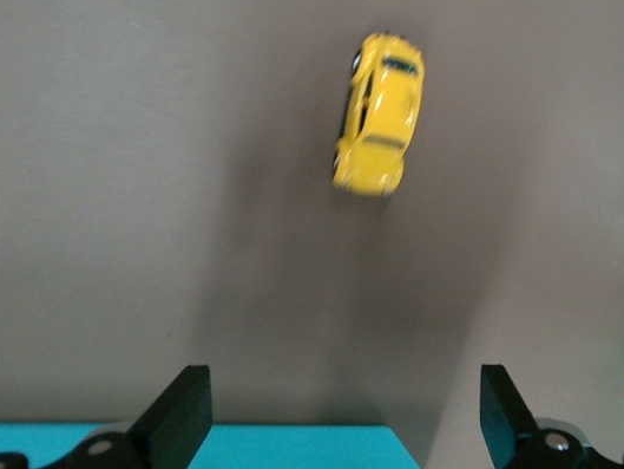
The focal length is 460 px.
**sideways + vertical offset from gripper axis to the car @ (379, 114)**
right: 1.3 centimeters, then up: 10.5 centimeters

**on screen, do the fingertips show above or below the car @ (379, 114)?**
below

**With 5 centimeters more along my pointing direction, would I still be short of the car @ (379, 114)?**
yes

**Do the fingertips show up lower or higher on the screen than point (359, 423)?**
higher

